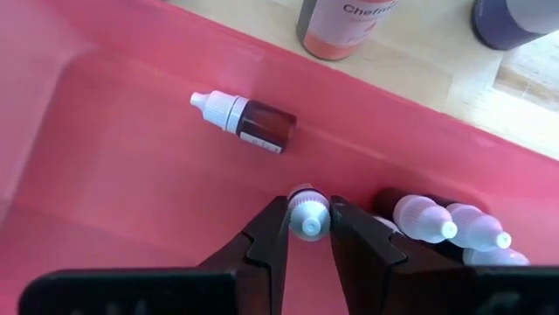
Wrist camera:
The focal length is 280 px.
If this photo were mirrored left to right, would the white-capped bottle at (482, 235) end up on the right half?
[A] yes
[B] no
[B]

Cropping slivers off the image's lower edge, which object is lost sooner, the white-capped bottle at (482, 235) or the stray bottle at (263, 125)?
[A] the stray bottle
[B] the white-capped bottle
[B]

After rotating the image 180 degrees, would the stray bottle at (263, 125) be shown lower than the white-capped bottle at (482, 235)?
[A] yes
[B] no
[A]

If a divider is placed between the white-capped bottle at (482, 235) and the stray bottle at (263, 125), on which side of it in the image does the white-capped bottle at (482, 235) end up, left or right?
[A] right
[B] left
[A]

